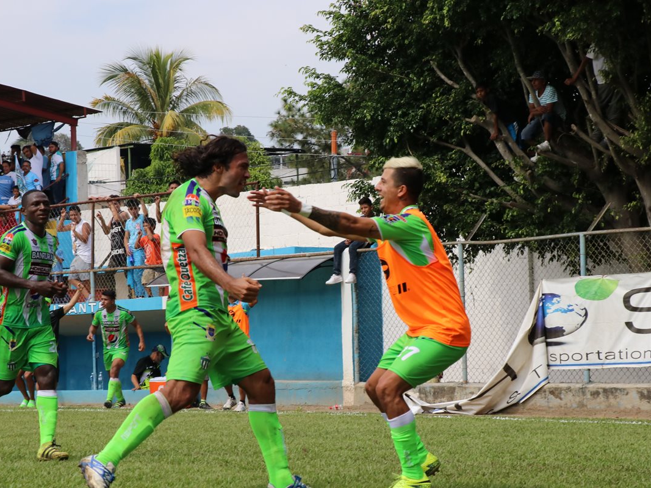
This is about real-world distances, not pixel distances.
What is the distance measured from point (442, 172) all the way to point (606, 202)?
2854 mm

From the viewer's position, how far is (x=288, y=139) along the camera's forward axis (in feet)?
169

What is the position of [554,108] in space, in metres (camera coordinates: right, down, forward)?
(3.74, -2.21, 14.70)

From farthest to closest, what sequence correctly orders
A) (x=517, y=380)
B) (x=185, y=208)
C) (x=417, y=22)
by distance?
(x=417, y=22) > (x=517, y=380) > (x=185, y=208)

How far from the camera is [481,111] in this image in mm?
15549

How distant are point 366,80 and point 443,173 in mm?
2394

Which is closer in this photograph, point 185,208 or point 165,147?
point 185,208

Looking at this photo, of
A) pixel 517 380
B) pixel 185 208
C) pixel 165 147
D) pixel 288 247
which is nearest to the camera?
pixel 185 208

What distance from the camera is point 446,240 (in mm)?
16630

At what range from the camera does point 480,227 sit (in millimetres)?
15869

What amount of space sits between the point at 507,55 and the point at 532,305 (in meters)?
4.63

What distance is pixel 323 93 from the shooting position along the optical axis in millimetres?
17172

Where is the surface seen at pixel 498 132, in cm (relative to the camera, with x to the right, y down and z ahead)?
(289, -187, 1508)

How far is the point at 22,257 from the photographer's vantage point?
775cm

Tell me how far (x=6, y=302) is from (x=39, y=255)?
1.59ft

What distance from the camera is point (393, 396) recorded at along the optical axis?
5361 millimetres

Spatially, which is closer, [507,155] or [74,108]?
[507,155]

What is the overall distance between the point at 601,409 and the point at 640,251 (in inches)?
119

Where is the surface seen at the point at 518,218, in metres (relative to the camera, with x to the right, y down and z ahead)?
(3.26, -0.43, 15.20)

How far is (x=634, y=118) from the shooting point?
1369 cm

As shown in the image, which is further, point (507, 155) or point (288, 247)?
point (288, 247)

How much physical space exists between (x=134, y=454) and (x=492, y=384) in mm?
6401

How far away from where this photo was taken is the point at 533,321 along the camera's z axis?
12610mm
